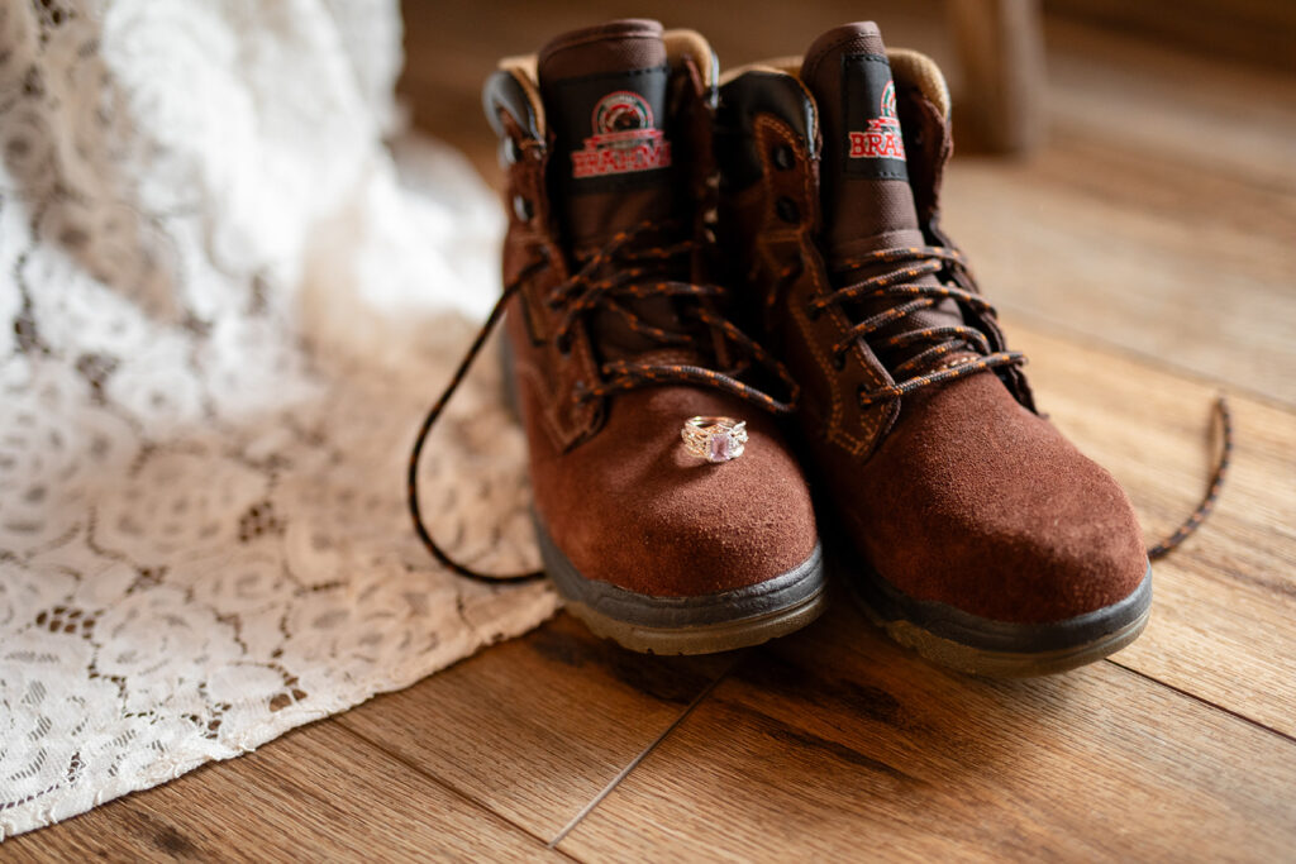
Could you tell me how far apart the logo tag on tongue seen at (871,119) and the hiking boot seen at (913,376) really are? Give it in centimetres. 10.1
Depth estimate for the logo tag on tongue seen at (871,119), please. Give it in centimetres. 58.5
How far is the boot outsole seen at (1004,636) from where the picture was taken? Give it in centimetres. 53.7
